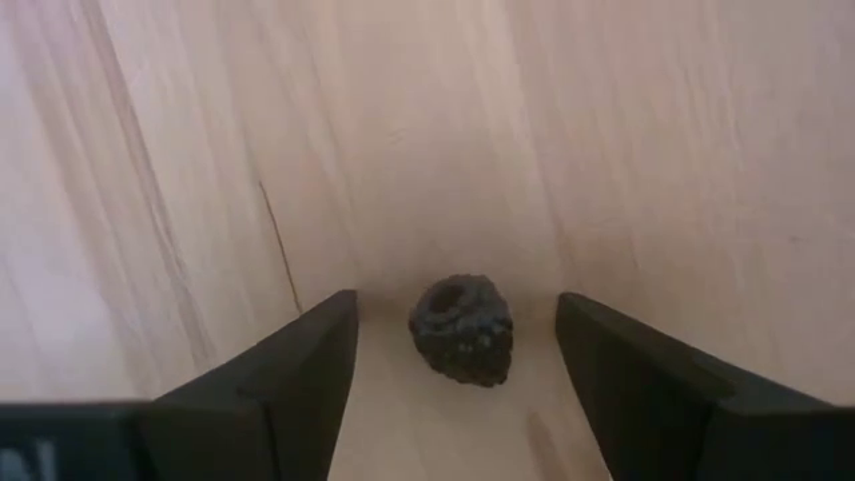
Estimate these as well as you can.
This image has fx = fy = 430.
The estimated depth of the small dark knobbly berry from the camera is 9.0 cm.
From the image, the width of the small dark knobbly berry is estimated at 2.3 cm.
